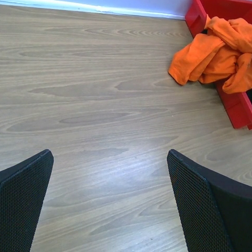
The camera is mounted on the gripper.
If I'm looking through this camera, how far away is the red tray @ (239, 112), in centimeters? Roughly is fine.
The red tray @ (239, 112) sits about 54 centimeters away.
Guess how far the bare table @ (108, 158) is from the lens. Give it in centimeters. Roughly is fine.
I'd say 41 centimeters.
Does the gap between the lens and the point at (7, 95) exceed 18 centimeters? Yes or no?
Yes.
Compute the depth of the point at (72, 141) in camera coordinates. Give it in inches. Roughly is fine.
Looks like 16 inches.
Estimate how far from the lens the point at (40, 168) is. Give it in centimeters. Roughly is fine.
12 centimeters.
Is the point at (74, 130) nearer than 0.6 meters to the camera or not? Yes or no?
Yes.
